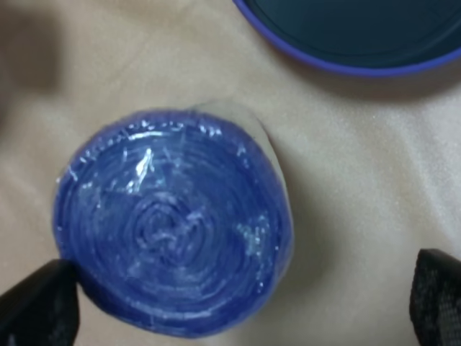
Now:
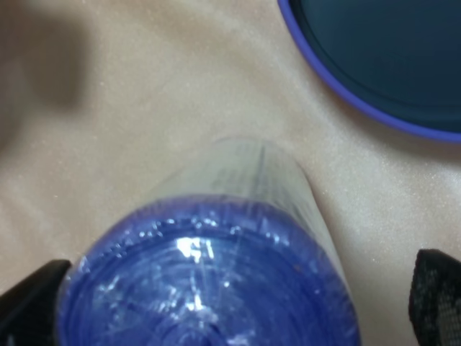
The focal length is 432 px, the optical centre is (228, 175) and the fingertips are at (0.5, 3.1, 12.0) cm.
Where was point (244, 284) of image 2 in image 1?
[192, 170]
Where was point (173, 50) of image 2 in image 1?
[136, 30]
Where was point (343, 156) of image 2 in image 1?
[294, 107]
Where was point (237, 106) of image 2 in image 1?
[196, 74]
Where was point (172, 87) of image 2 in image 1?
[138, 63]
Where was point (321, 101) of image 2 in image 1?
[269, 61]
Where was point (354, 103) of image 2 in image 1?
[291, 53]
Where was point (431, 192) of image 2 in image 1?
[374, 130]
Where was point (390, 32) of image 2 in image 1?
out of view
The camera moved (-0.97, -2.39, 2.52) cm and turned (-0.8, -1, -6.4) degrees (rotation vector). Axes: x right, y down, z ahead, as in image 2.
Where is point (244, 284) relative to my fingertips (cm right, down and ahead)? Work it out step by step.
In image 1: (192, 170)
Lens distortion: small
Without the rotation = (192, 170) rotated by (0.8, 1, 6.4) degrees = (201, 160)
Disparity in y = 160 - 284 = -124 px
Pixels from centre = 160 - 175 = -15 px
Depth = (focal length * move down - pixels from centre * move ahead) / disparity = (432 * (-2.39) - (-15) * 2.52) / (-124) = (-1032.48 - (-37.8)) / (-124) = -994.68 / (-124) = 8.0 cm
Right of the camera = (x - centre x) * depth / focal length = (244 - 228) * 8.0 / 432 = 0.3 cm
Down from the camera = (y - centre y) * depth / focal length = (284 - 175) * 8.0 / 432 = 2.0 cm
Offset = (right, down, depth) - fingertips = (0.3, 2.0, 8.0) - (0.5, 3.1, 12.0) = (-0.2, -1.1, -4.0) cm
Between the fingers? no
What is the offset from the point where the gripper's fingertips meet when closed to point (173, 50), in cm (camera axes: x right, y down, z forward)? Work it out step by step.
In image 1: (136, 30)
Lens distortion: small
Without the rotation = (136, 30) rotated by (0.8, 1, 6.4) degrees = (160, 15)
Disparity in y = 15 - 50 = -35 px
Pixels from centre = 15 - 175 = -160 px
Depth = (focal length * move down - pixels from centre * move ahead) / disparity = (432 * (-2.39) - (-160) * 2.52) / (-35) = (-1032.48 - (-403.2)) / (-35) = -629.28 / (-35) = 18.0 cm
Right of the camera = (x - centre x) * depth / focal length = (173 - 228) * 18.0 / 432 = -2.3 cm
Down from the camera = (y - centre y) * depth / focal length = (50 - 175) * 18.0 / 432 = -5.2 cm
Offset = (right, down, depth) - fingertips = (-2.3, -5.2, 18.0) - (0.5, 3.1, 12.0) = (-2.8, -8.3, 6.0) cm
Between the fingers? no
